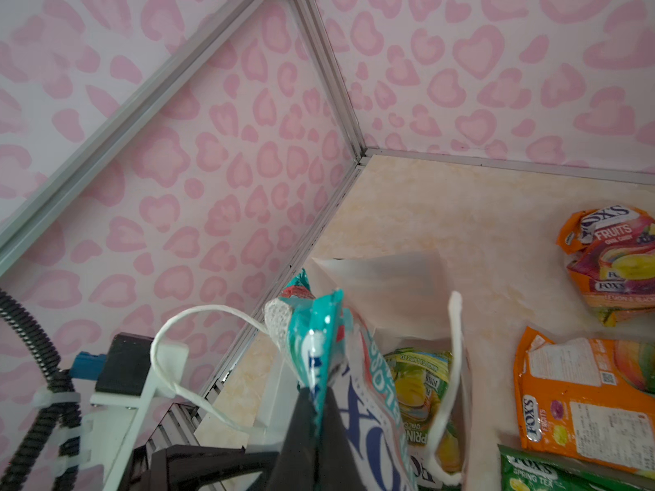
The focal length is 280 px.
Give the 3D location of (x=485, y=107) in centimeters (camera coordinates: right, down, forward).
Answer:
(28.3, -23.3, 51.1)

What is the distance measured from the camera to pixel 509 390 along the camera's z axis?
0.37 meters

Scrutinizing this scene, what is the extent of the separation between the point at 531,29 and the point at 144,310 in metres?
0.73

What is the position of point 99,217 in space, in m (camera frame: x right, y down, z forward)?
(-0.344, -0.040, 0.396)

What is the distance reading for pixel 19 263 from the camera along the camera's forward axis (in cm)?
34.5

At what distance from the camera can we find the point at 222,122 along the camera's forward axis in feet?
1.62

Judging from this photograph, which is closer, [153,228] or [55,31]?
[55,31]

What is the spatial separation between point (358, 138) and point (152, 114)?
502mm

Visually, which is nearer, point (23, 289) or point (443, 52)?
point (23, 289)

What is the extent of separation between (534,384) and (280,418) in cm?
31.0

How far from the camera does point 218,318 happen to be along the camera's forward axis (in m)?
0.60

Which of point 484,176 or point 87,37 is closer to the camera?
point 87,37

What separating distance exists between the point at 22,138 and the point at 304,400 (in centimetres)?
46.5

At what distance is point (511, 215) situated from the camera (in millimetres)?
488

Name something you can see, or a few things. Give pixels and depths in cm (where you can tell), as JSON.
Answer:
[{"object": "teal snack packet", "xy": [312, 336], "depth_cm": 8.9}, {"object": "yellow-green packet", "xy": [421, 383]}]

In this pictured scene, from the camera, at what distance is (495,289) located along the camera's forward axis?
0.44 metres

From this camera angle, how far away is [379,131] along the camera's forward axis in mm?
701

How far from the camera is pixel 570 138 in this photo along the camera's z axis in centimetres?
47.4
